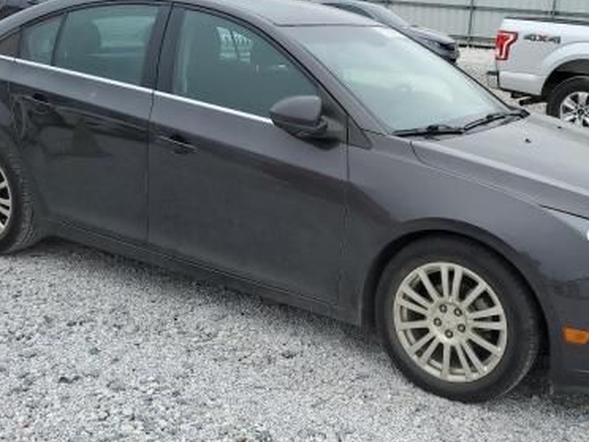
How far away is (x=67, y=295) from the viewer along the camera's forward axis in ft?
14.6

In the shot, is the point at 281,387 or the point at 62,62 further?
the point at 62,62

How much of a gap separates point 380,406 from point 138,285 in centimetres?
174

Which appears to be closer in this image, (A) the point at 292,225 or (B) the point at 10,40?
(A) the point at 292,225

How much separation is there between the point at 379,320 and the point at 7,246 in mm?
2364

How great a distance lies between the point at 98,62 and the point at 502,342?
102 inches

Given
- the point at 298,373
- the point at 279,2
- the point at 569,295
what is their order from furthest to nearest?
the point at 279,2
the point at 298,373
the point at 569,295

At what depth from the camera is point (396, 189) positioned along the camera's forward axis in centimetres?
341

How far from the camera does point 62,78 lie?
4489 millimetres

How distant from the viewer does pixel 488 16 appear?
1006 inches

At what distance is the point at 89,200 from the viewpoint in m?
4.39

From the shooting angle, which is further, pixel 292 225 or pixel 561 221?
pixel 292 225

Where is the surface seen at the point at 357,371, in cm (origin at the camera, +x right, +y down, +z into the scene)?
(29, 68, 372)

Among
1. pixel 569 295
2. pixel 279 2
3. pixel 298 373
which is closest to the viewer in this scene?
pixel 569 295

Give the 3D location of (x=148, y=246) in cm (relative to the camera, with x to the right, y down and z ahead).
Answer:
(-74, 13, 421)

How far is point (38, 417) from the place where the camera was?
3284mm

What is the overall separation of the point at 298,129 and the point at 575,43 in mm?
6950

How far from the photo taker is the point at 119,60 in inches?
171

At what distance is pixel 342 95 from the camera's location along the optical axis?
145 inches

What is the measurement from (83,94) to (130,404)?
176 centimetres

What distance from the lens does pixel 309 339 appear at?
13.2ft

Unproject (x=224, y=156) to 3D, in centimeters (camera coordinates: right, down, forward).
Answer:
(-33, -30, 385)

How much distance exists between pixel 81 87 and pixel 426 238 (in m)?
2.09
